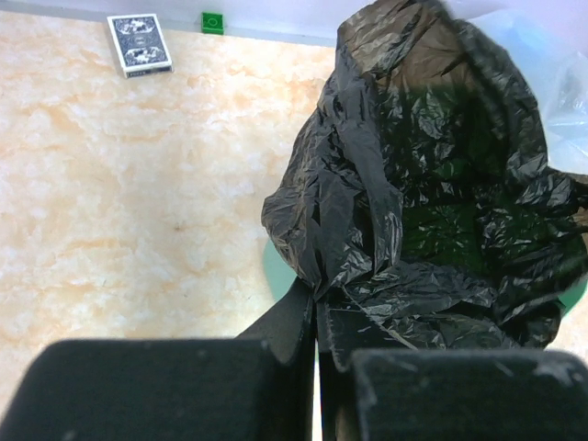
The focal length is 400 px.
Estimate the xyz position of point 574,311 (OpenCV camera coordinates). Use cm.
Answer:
(43.8, 14.3, 58.9)

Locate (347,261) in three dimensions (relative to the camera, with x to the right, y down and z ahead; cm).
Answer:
(1.6, 1.2, 11.8)

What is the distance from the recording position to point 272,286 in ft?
1.640

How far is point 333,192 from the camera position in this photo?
128mm

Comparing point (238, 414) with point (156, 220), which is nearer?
point (238, 414)

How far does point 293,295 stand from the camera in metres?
0.110

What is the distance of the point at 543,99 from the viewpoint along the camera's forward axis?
500 mm

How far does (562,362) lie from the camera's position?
1.23 inches

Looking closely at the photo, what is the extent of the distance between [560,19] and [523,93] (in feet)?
2.211

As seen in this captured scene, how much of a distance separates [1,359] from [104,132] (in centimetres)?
27.9

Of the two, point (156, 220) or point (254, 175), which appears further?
point (254, 175)

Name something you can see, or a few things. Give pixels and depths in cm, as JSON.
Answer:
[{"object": "small green block", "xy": [212, 22], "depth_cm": 61.3}, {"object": "card deck", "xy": [140, 44], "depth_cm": 55.4}]

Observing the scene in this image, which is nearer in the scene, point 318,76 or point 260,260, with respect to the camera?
point 260,260

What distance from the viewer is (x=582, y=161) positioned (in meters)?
0.525

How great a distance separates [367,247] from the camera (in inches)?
4.81

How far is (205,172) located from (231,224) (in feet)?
0.263

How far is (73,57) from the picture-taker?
21.49 inches

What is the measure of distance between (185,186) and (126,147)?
9.0 centimetres
